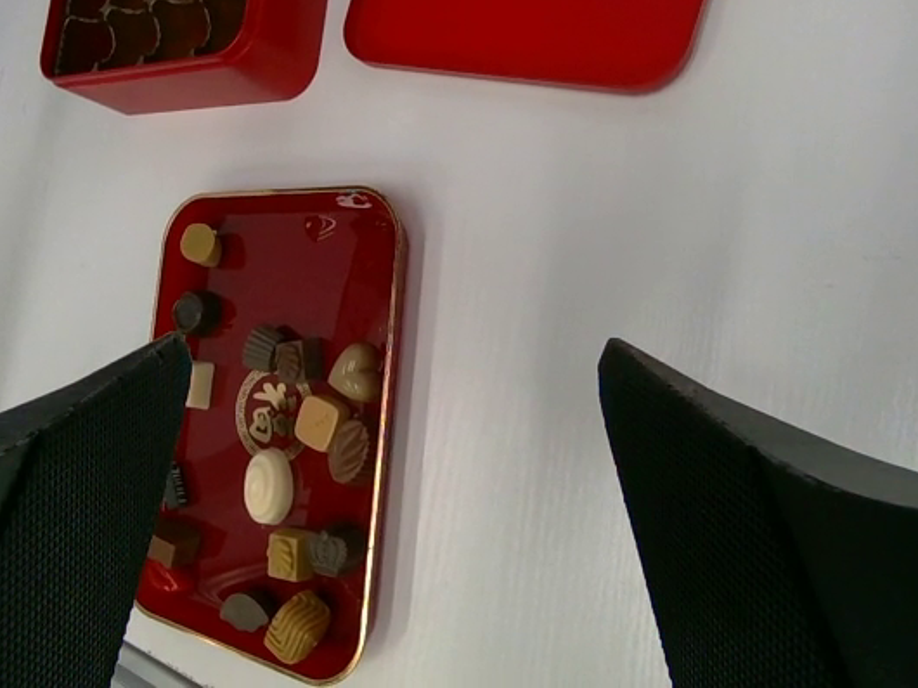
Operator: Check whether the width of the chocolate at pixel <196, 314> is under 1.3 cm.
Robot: no
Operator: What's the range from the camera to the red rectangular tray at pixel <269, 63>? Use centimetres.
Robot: 36.8 cm
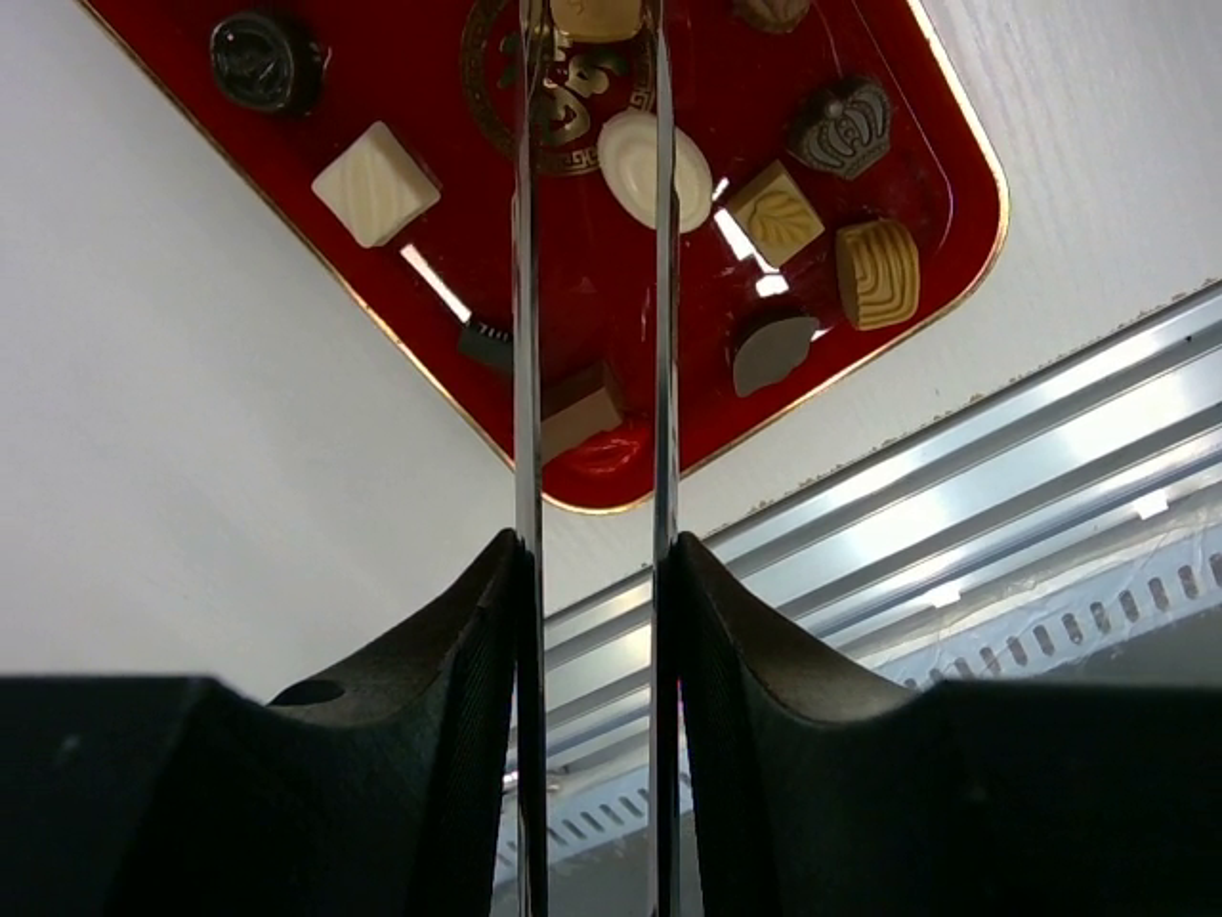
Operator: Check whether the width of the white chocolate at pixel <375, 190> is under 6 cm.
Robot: yes
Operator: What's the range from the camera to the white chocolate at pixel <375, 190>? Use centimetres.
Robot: 20.9 cm
